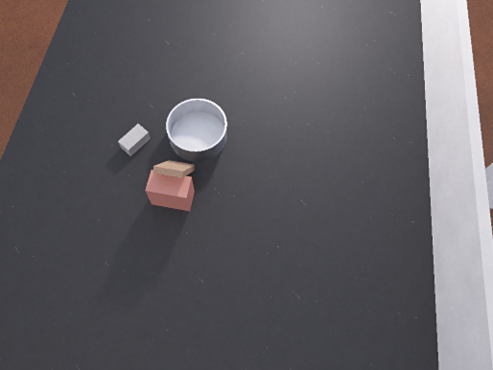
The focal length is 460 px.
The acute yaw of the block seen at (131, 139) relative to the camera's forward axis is 37 deg.
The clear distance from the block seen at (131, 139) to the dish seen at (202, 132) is 4.2cm.
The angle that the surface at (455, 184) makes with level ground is 90 deg.
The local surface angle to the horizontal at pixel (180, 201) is 89 deg.
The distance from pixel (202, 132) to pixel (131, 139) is 15.7cm.
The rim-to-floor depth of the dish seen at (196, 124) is 5.1cm.
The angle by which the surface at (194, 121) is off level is 0 deg.
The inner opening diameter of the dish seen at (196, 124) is 12.3cm.
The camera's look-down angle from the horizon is 68 deg.
